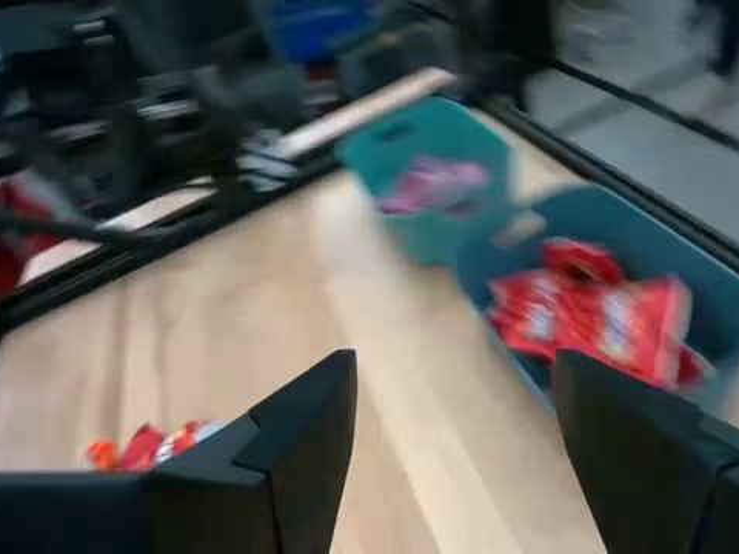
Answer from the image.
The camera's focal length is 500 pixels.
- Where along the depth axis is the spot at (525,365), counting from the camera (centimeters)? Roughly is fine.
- 36 centimeters
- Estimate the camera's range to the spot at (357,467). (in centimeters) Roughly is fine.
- 38 centimeters
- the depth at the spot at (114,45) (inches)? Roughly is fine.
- 19 inches
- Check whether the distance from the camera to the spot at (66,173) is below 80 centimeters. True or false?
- true
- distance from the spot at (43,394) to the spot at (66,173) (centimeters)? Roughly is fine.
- 30 centimeters
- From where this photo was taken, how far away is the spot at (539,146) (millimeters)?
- 586 millimeters
